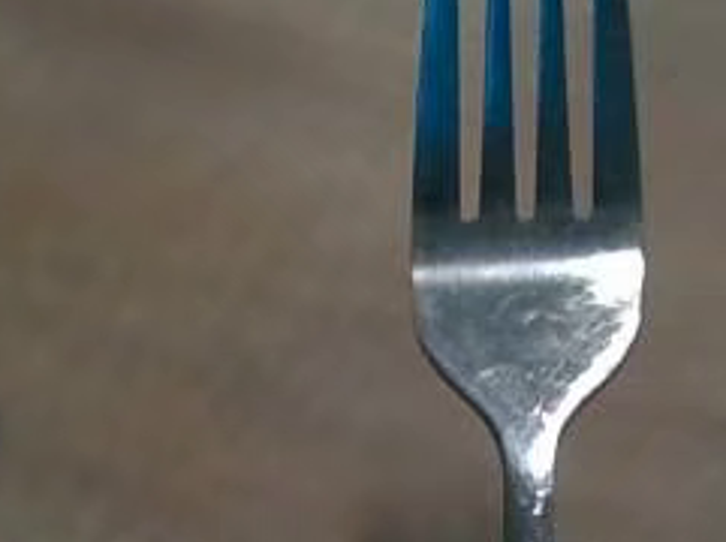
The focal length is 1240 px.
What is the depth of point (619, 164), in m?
0.119
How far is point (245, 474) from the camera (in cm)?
18.2
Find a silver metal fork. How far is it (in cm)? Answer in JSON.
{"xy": [525, 299], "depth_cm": 11.4}
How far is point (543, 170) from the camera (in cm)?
12.1
